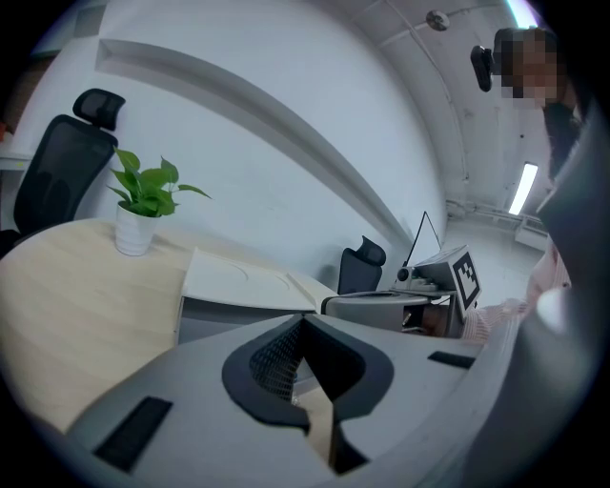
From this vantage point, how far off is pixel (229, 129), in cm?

58.1

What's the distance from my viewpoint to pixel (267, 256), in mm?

875

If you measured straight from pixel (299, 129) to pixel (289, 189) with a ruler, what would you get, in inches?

14.0

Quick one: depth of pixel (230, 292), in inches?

7.9

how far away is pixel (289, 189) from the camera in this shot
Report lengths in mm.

836

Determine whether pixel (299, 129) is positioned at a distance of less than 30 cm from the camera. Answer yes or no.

No

